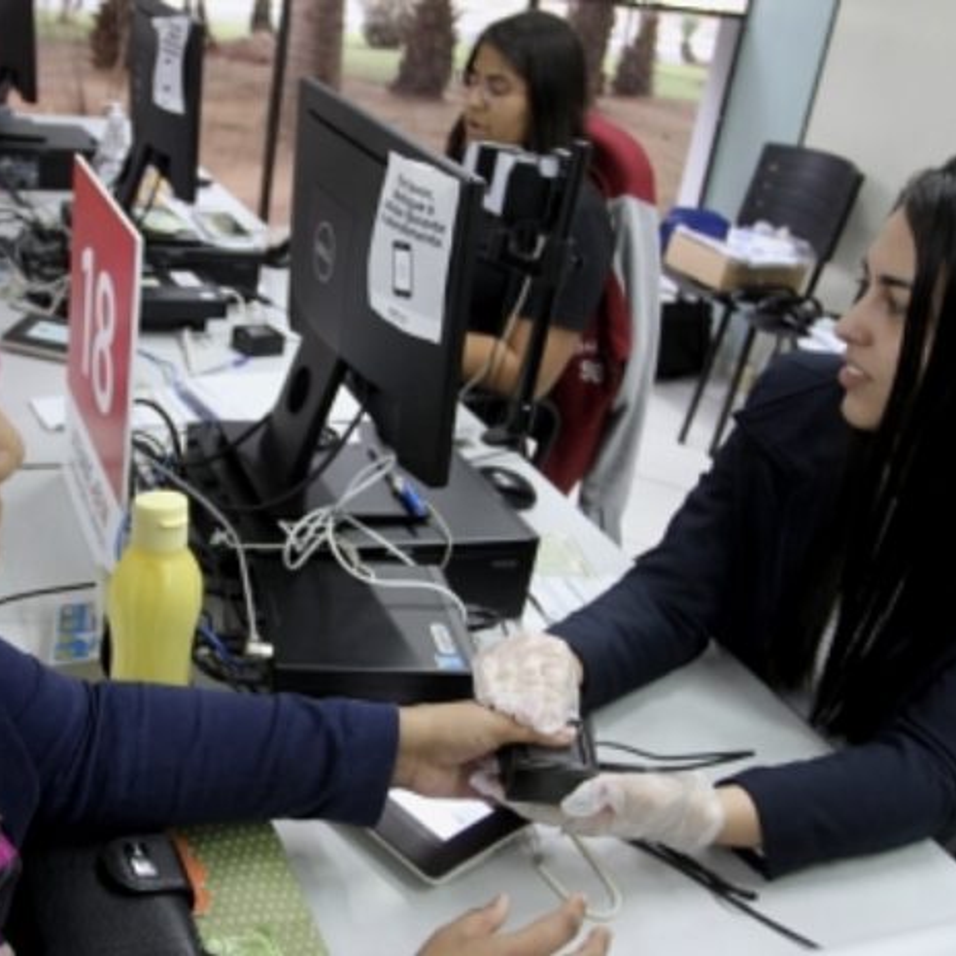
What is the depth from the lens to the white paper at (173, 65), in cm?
217.2
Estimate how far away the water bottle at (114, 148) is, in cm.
287.5
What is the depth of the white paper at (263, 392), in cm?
186.6
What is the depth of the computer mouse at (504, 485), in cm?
165.5
